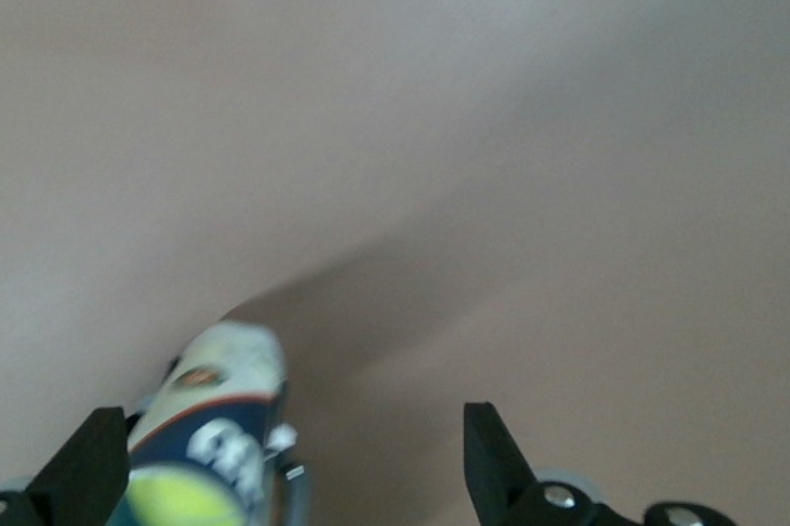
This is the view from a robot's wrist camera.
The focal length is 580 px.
Horizontally speaking, is the can at x=226, y=403 right of the tool tip? Reply YES or NO. -> NO
sideways move needed to align with the ball at x=183, y=507, in inches? -> left: 1.9 inches
With 1 inch more along my pointing direction, would I still be short of the ball at x=183, y=507? Reply YES or NO. -> YES
depth of the can at x=226, y=403
Report lengths in inches. -> 11.3 inches
